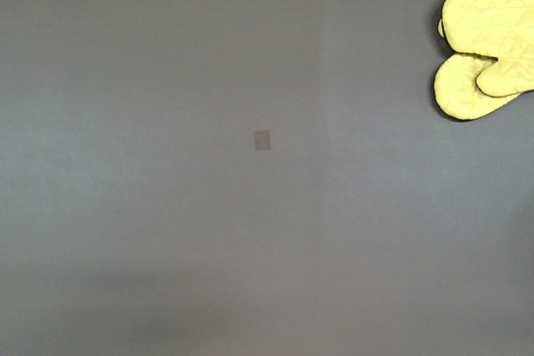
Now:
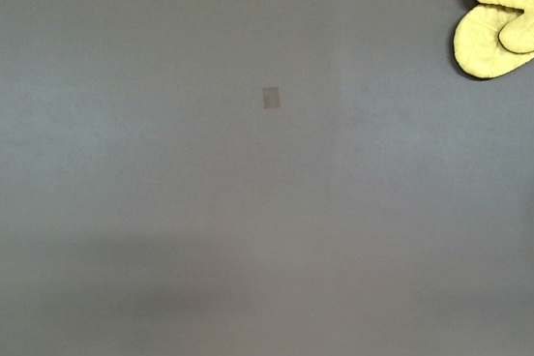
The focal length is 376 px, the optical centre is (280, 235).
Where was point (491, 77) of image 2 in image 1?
[472, 119]
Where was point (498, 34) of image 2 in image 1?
[475, 79]
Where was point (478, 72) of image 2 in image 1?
[459, 114]
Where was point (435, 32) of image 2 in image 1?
[417, 78]
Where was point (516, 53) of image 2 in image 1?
[493, 97]
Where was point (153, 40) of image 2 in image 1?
[149, 88]
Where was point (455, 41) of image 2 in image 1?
[435, 86]
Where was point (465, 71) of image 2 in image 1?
[447, 113]
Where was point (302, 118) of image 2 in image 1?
[292, 159]
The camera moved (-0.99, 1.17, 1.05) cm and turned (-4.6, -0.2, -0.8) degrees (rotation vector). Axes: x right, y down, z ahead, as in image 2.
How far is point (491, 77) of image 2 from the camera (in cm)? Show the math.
In image 1: (472, 119)
Lens distortion: small
With the camera's turn undone = (472, 119) rotated by (4.6, 0.2, 0.8) degrees = (481, 88)
Disparity in y = 88 - 77 = 11 px
Pixels from centre = 88 - 235 = -147 px
Depth = (focal length * move down - pixels from centre * move ahead) / disparity = (376 * 1.17 - (-147) * 1.05) / 11 = (439.92 - (-154.35)) / 11 = 594.27 / 11 = 54.0 cm
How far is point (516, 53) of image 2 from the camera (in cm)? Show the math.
In image 1: (493, 97)
Lens distortion: small
With the camera's turn undone = (493, 97) rotated by (4.6, 0.2, 0.8) degrees = (504, 64)
Disparity in x = 504 - 516 = -12 px
Pixels from centre = 504 - 280 = 224 px
Depth = (focal length * move right - pixels from centre * move ahead) / disparity = (376 * (-0.99) - 224 * 1.05) / (-12) = (-372.24 - 235.2) / (-12) = -607.44 / (-12) = 50.6 cm
